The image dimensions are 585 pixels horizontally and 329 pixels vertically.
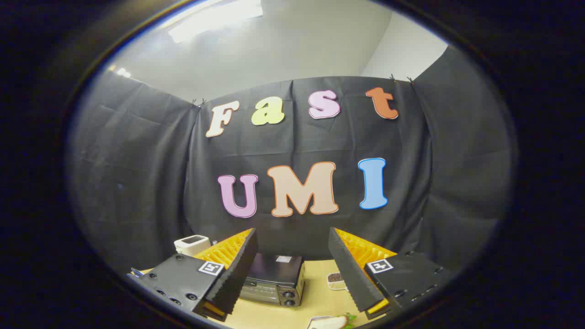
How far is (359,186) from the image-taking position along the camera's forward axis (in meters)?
0.72

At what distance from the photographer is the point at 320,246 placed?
2.380ft

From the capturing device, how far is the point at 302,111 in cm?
84.0

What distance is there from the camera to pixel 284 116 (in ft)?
2.81

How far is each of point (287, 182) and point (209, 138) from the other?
713 mm

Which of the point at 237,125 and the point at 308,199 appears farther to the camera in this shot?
the point at 237,125

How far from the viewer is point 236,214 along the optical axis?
0.83 metres

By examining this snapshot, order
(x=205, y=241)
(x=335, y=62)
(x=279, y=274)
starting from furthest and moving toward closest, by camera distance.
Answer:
(x=335, y=62) > (x=205, y=241) > (x=279, y=274)

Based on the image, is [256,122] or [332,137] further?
[256,122]

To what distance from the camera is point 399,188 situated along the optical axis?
25.91 inches

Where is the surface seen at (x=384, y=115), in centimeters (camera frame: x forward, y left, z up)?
(73.6, -53.2, 38.5)

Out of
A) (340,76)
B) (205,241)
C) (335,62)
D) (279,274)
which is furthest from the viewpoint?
(335,62)

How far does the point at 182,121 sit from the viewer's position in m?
0.91

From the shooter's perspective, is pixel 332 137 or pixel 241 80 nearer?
pixel 332 137

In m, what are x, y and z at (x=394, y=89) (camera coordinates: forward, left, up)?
(0.740, -0.703, 0.671)

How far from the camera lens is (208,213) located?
2.819 feet

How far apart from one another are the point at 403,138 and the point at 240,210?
3.551 ft

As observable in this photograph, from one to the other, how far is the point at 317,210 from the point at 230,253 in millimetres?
694

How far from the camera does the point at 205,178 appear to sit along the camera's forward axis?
0.90 m

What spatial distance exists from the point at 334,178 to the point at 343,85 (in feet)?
2.38

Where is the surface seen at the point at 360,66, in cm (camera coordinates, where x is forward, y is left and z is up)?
(97.3, -60.5, 112.4)

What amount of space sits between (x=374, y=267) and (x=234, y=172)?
2.982 ft

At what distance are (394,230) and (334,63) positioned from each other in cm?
159.9
